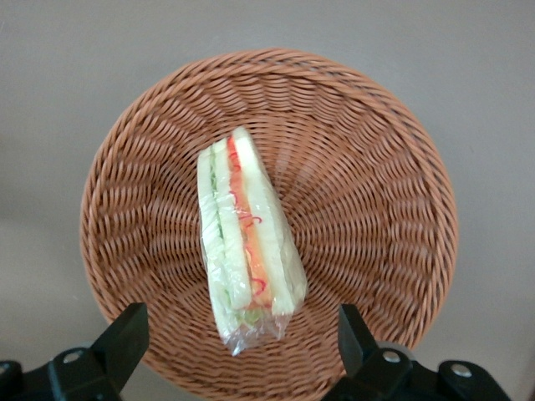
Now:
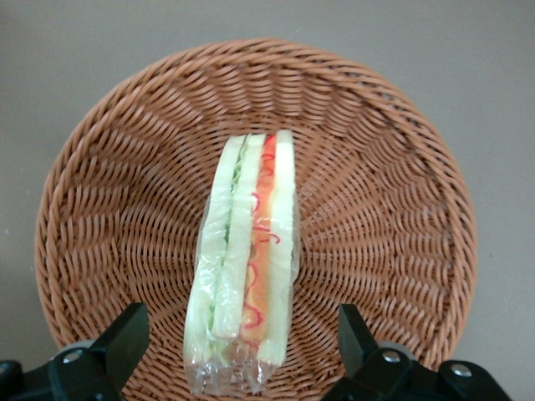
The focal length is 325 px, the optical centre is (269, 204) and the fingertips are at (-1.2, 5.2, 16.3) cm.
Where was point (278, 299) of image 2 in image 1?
[272, 264]
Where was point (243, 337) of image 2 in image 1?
[255, 303]
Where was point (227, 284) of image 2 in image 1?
[230, 269]
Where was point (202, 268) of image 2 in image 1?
[210, 265]
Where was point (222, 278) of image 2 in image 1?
[225, 266]
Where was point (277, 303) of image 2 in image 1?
[272, 268]
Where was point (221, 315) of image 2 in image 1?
[232, 293]
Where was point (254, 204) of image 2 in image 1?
[233, 199]
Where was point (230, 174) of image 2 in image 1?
[208, 183]
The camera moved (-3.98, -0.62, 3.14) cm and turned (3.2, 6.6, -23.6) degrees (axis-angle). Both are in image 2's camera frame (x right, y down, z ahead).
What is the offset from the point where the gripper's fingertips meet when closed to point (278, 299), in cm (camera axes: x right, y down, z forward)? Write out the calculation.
Match in image 1: (272, 264)
Lens distortion: small
Without the rotation = (272, 264) rotated by (-3.2, -6.6, 23.6) degrees = (207, 272)
Disparity in x = 207 - 278 = -71 px
Pixels from centre = 207 - 269 = -62 px
Depth = (focal length * move right - pixels from centre * move ahead) / disparity = (325 * (-3.98) - (-62) * 3.14) / (-71) = (-1293.5 - (-194.68)) / (-71) = -1098.82 / (-71) = 15.5 cm
Right of the camera = (x - centre x) * depth / focal length = (278 - 269) * 15.5 / 325 = 0.4 cm
Down from the camera = (y - centre y) * depth / focal length = (299 - 204) * 15.5 / 325 = 4.5 cm
Offset = (right, down, depth) - fingertips = (0.4, 4.5, 15.5) - (-1.2, 5.2, 16.3) = (1.6, -0.7, -0.8) cm
Between the fingers? yes
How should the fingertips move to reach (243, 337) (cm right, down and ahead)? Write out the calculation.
Match in image 1: (255, 303)
Lens distortion: small
Without the rotation = (255, 303) rotated by (-3.2, -6.6, 23.6) degrees = (174, 302)
Disparity in x = 174 - 243 = -69 px
Pixels from centre = 174 - 269 = -95 px
Depth = (focal length * move right - pixels from centre * move ahead) / disparity = (325 * (-3.98) - (-95) * 3.14) / (-69) = (-1293.5 - (-298.3)) / (-69) = -995.2 / (-69) = 14.4 cm
Right of the camera = (x - centre x) * depth / focal length = (243 - 269) * 14.4 / 325 = -1.2 cm
Down from the camera = (y - centre y) * depth / focal length = (337 - 204) * 14.4 / 325 = 5.9 cm
Offset = (right, down, depth) - fingertips = (-1.2, 5.9, 14.4) - (-1.2, 5.2, 16.3) = (0.0, 0.7, -1.9) cm
Between the fingers? yes
